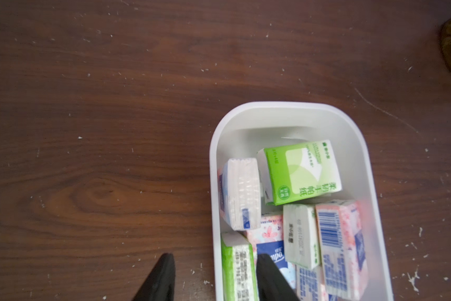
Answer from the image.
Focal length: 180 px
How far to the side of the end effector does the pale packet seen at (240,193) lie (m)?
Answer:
right 0.016 m
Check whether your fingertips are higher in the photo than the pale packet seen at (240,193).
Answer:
no
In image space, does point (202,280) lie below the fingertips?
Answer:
yes
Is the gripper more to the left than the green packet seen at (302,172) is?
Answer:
yes
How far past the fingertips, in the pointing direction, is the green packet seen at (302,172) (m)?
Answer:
approx. 0.086 m
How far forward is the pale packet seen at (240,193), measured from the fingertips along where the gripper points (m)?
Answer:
approx. 0.048 m
